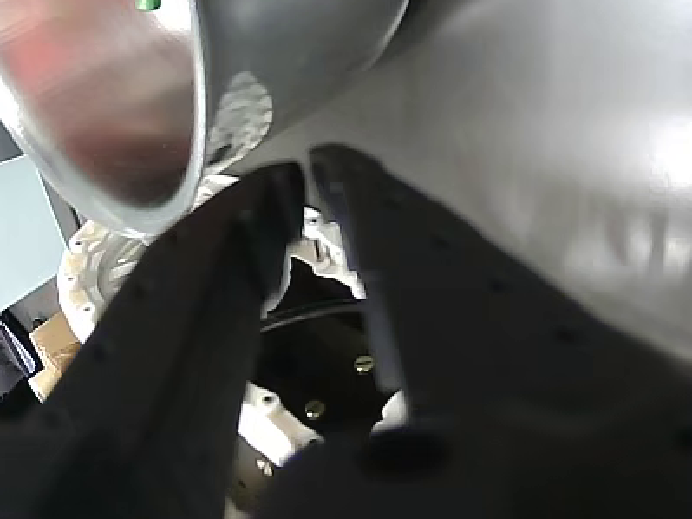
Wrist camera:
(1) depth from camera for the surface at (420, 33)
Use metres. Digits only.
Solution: 0.248
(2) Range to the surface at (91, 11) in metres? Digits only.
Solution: 0.308
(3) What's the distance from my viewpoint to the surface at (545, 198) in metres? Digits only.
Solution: 0.250
